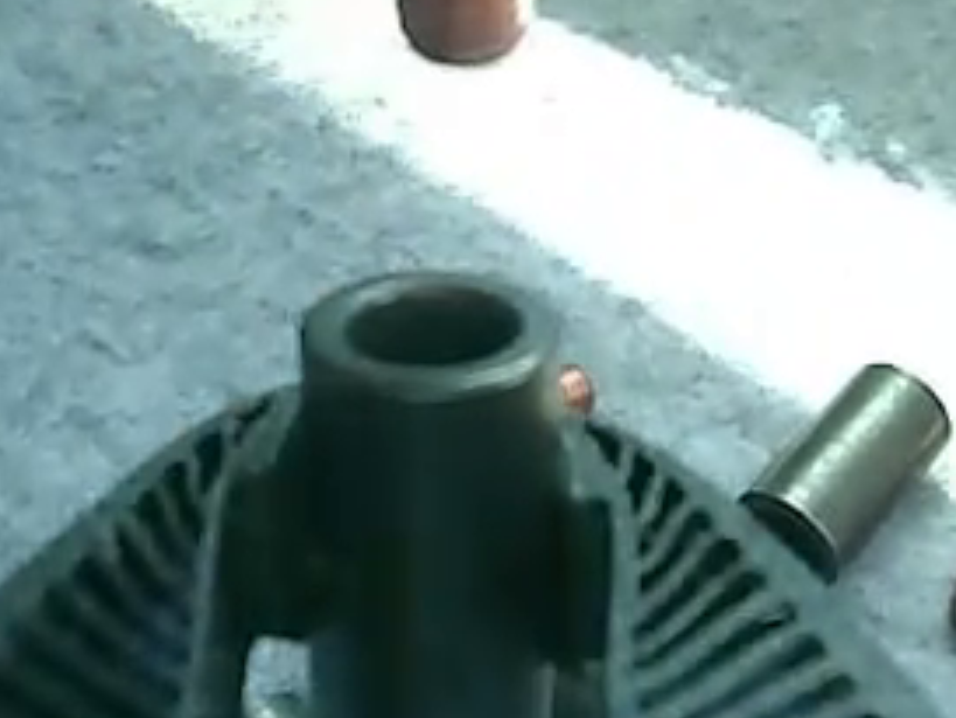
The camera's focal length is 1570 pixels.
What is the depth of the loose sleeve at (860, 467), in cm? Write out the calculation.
Physical span ≈ 1.5 cm
Edges: (815, 428), (897, 499)
Span in pixels = √((897 − 815)² + (499 − 428)²) = 108 px
Depth = focal length × physical span / span in pixels = 1570 × 1.5 / 108 = 21.8 cm
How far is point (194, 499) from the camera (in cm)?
11.0
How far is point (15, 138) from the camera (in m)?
0.31
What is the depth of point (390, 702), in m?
0.12
